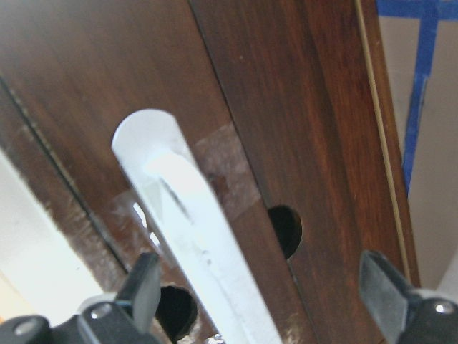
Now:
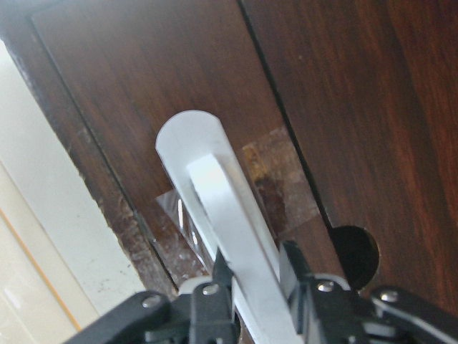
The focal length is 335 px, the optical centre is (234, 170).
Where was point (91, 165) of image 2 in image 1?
[38, 168]
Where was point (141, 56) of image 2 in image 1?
[92, 51]
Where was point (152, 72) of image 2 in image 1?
[104, 68]
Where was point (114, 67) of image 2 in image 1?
[62, 62]
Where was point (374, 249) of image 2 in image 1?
[298, 223]
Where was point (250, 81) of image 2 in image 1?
[200, 80]
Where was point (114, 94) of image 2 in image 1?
[63, 90]
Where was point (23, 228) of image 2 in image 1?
out of view
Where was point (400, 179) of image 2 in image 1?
[317, 163]
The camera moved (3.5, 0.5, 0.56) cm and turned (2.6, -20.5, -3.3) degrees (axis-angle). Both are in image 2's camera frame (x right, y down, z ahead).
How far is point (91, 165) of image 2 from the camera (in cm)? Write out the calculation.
In image 1: (38, 168)
Lens distortion: small
Corrected for the turn = (38, 168) rotated by (-2.6, 20.5, 3.3) degrees = (176, 176)
Parallax in x = 176 - 91 = 85 px
Pixels from centre = 176 - 234 = -58 px
Depth = (focal length * move right - pixels from centre * move ahead) / parallax = (335 * 3.5 - (-58) * 0.56) / 85 = (1172.5 - (-32.48)) / 85 = 1204.98 / 85 = 14.2 cm
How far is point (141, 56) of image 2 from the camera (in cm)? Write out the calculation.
In image 1: (92, 51)
Lens distortion: small
Corrected for the turn = (92, 51) rotated by (-2.6, 20.5, 3.3) degrees = (226, 72)
Parallax in x = 226 - 141 = 85 px
Pixels from centre = 226 - 234 = -8 px
Depth = (focal length * move right - pixels from centre * move ahead) / parallax = (335 * 3.5 - (-8) * 0.56) / 85 = (1172.5 - (-4.48)) / 85 = 1176.98 / 85 = 13.8 cm
